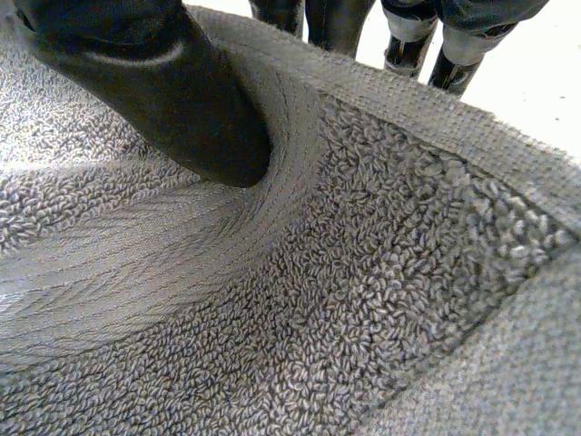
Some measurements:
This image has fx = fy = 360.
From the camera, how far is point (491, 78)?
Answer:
Around 493 mm
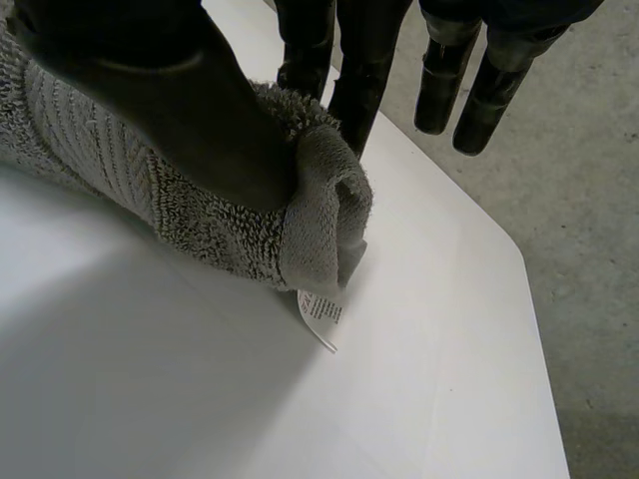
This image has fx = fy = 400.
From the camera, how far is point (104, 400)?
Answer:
Around 126 mm
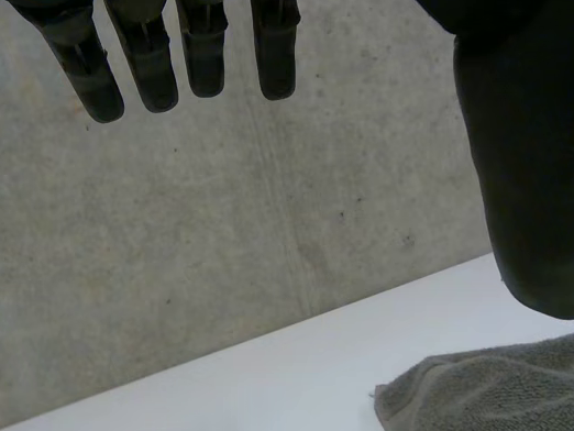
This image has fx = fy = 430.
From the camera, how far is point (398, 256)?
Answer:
Around 764 mm
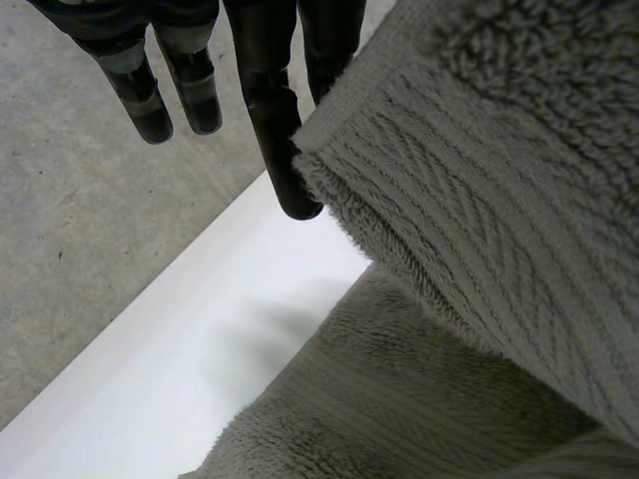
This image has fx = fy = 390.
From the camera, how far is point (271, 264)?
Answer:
Around 350 mm
